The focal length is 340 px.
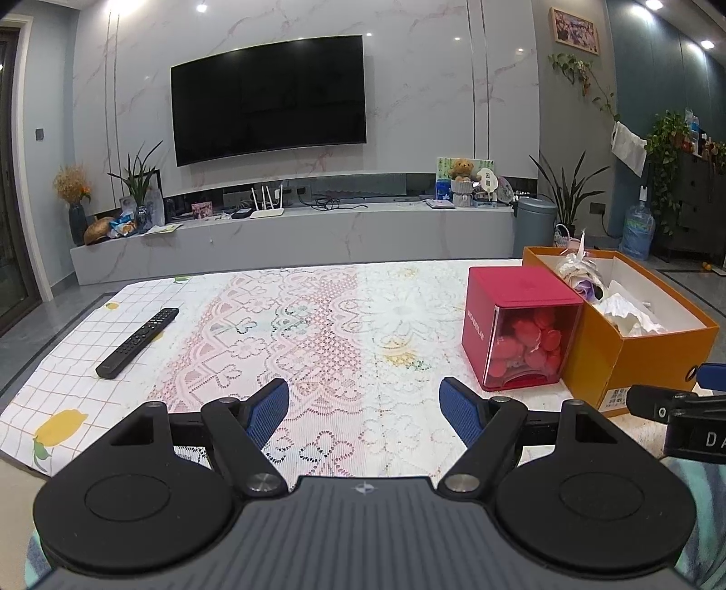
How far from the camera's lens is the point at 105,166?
1734 mm

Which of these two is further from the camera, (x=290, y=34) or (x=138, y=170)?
(x=138, y=170)

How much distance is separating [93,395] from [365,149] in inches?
73.47

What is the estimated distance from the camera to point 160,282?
2.410ft

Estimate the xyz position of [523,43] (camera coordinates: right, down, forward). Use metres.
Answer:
(1.020, -1.671, 1.510)

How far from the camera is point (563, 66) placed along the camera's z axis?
1.561 meters

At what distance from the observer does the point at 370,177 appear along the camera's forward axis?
1964mm

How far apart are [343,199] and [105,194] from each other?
1.773 meters

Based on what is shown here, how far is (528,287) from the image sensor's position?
36.0cm

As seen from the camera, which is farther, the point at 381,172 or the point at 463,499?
the point at 381,172

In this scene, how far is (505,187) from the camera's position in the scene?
1907mm

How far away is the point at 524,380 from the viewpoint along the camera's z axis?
37.3 centimetres

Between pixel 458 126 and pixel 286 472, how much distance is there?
204.9cm

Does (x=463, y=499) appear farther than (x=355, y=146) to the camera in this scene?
No

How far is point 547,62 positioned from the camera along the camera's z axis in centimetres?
156.4

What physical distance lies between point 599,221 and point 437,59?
5.394 feet

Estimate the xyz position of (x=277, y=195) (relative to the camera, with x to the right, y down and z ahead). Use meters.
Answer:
(-0.520, -0.646, 1.903)
